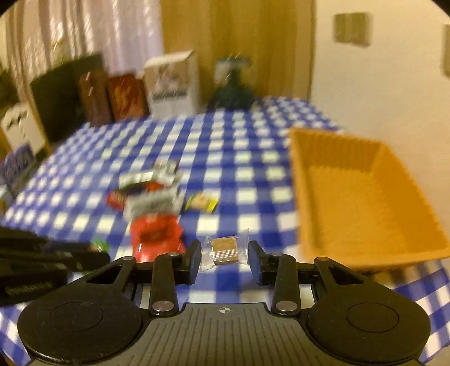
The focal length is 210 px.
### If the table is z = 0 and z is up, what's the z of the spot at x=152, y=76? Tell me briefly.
It's 5.5 in up.

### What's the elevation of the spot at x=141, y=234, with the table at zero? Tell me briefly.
It's 0.9 in up.

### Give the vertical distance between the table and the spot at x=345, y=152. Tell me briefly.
Its height is 1.5 in.

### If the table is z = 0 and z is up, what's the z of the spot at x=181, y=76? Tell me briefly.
It's 5.0 in up.

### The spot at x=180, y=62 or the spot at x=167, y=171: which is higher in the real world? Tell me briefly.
The spot at x=180, y=62 is higher.

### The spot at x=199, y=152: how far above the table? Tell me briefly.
It's 0.0 in up.

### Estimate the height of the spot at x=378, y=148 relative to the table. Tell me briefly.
Its height is 2.2 in.

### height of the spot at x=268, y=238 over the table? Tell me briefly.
It's 0.0 in up.

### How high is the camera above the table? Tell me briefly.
The camera is at 8.6 in.

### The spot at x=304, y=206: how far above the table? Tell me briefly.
Its height is 2.6 in.

